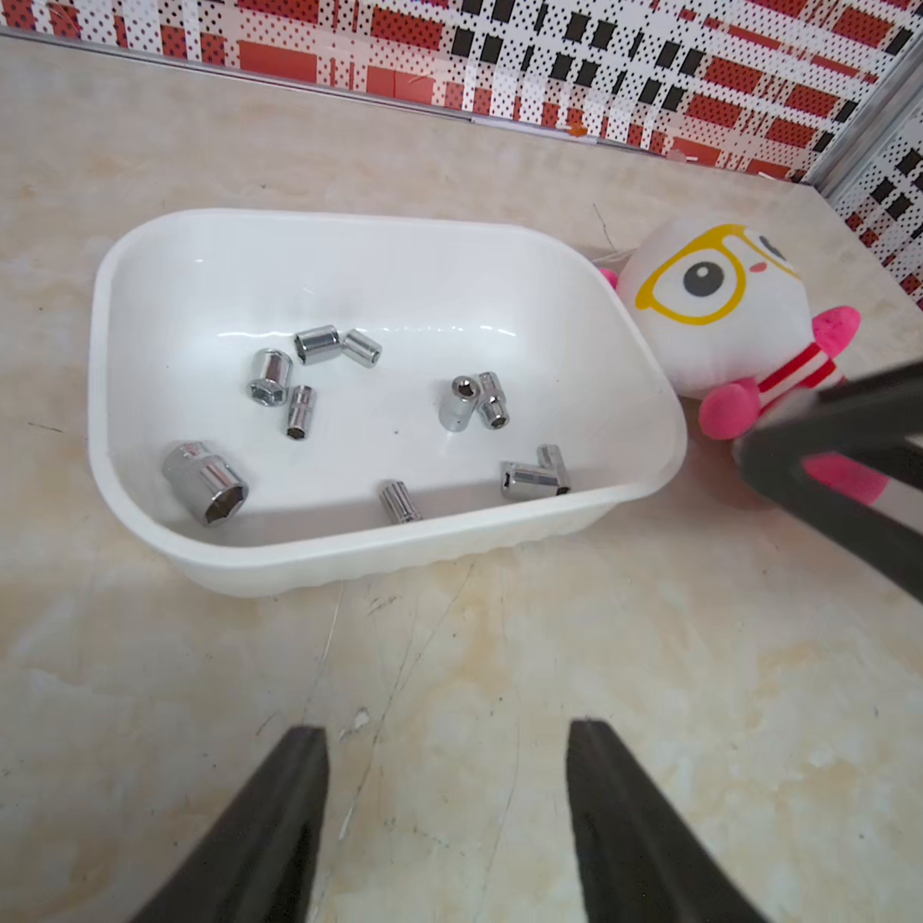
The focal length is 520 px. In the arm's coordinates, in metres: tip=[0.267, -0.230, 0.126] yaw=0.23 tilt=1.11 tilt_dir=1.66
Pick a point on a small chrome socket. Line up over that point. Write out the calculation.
Small chrome socket: at (316, 344)
Where the gripper would land: (354, 801)
Gap right in the image: about -0.042 m
Gap up in the image: about 0.194 m
Image right, in the arm's axes = (cos(yaw), sin(yaw)) = (cos(0.23), sin(0.23)) = (0.974, 0.228)
Image up, in the arm's axes = (-sin(yaw), cos(yaw)) = (-0.228, 0.974)
Move = gap right * image right + gap up * image up = -0.042 * (0.974, 0.228) + 0.194 * (-0.228, 0.974) = (-0.085, 0.179) m
Goal = tip + move = (0.267, -0.230) + (-0.085, 0.179) = (0.182, -0.051) m
Length of the move = sqrt((-0.085)^2 + 0.179^2) = 0.198 m
Already lined up (within 0.02 m)? 0.198 >= 0.02, so no
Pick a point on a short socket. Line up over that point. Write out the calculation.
Short socket: at (208, 488)
Where the gripper would land: (354, 801)
Gap right in the image: about -0.073 m
Gap up in the image: about 0.099 m
Image right, in the arm's axes = (cos(yaw), sin(yaw)) = (cos(0.23), sin(0.23)) = (0.974, 0.228)
Image up, in the arm's axes = (-sin(yaw), cos(yaw)) = (-0.228, 0.974)
Move = gap right * image right + gap up * image up = -0.073 * (0.974, 0.228) + 0.099 * (-0.228, 0.974) = (-0.094, 0.080) m
Goal = tip + move = (0.267, -0.230) + (-0.094, 0.080) = (0.173, -0.150) m
Length of the move = sqrt((-0.094)^2 + 0.080^2) = 0.123 m
Already lined up (within 0.02 m)? 0.123 >= 0.02, so no
